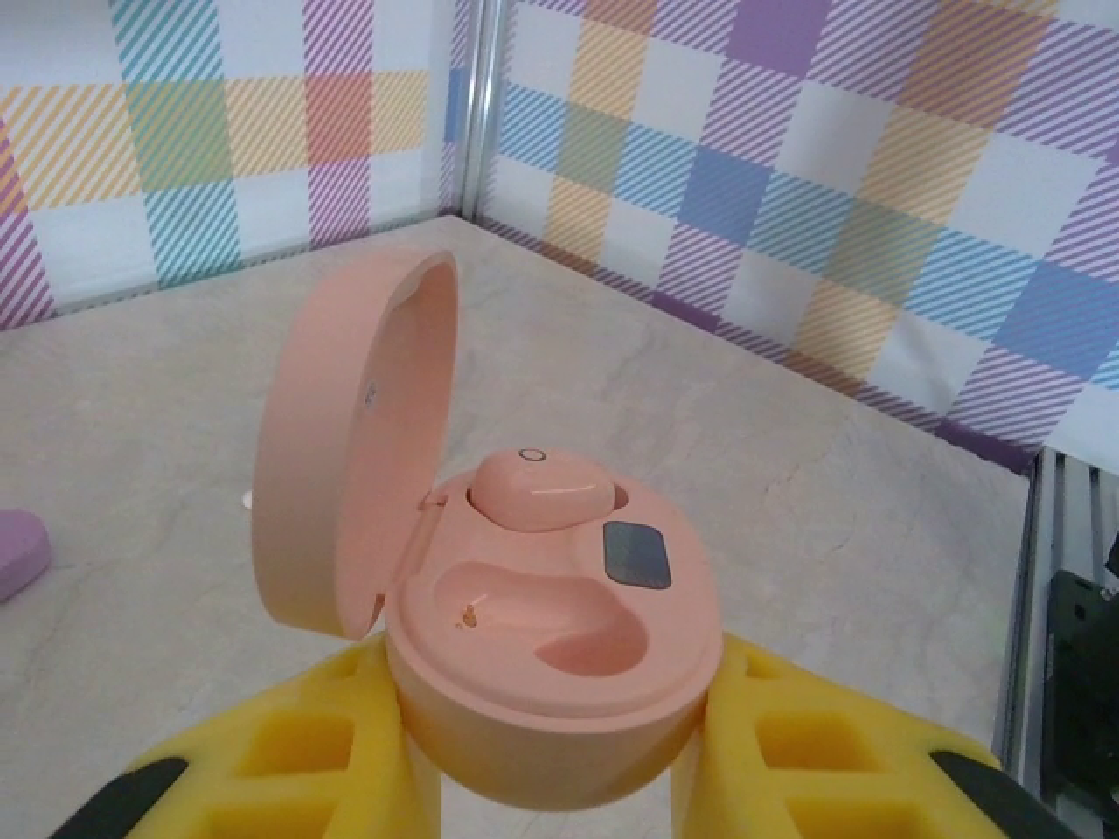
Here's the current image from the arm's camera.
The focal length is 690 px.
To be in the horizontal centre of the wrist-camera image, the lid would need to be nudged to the right.
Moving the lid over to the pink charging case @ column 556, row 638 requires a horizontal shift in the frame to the right.
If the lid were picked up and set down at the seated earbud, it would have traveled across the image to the right.
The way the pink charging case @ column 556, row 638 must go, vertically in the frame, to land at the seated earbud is up.
